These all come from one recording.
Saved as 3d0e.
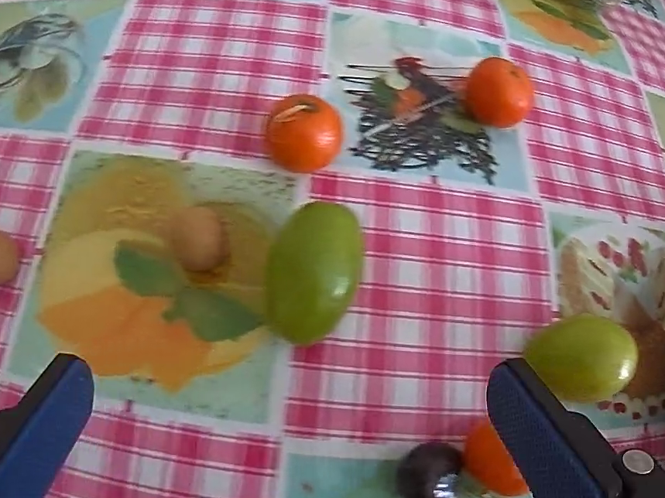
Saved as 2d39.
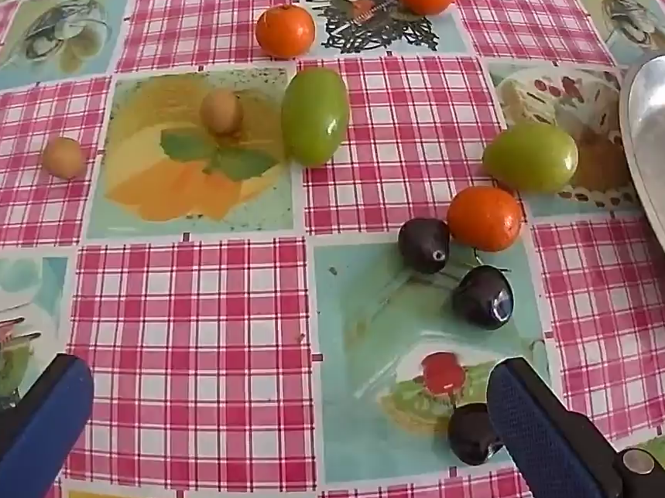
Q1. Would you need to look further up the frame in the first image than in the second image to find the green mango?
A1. No

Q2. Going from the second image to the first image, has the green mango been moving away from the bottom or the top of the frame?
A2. The top

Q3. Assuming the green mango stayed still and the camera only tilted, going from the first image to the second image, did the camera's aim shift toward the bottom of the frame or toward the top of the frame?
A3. Toward the bottom of the frame

